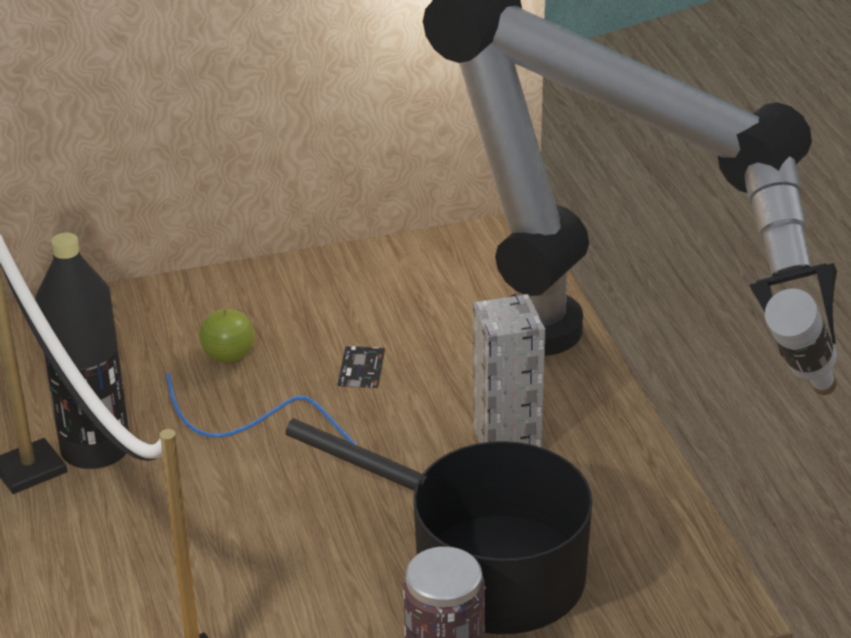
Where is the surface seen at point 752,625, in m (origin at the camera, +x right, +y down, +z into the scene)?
(0.364, 0.342, 2.141)

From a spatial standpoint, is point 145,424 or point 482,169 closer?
point 145,424

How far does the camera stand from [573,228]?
249.4 centimetres

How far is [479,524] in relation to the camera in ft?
7.463

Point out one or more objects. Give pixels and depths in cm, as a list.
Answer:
- bottle (803,338): 223.2 cm
- box (508,370): 229.4 cm

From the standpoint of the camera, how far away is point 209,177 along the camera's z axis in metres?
2.644

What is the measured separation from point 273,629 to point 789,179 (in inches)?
33.66

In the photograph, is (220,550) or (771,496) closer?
(220,550)

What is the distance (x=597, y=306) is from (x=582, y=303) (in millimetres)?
1534

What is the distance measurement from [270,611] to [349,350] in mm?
488

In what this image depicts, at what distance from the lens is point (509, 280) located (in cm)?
250.3

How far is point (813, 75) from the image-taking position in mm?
4974

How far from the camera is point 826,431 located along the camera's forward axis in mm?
3815

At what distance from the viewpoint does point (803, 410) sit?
12.691 feet

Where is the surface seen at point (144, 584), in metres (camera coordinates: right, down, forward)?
(-0.323, 0.305, 2.207)

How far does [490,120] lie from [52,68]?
57.4cm

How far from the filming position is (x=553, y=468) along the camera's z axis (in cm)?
221.7

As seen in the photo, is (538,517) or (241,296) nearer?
(538,517)
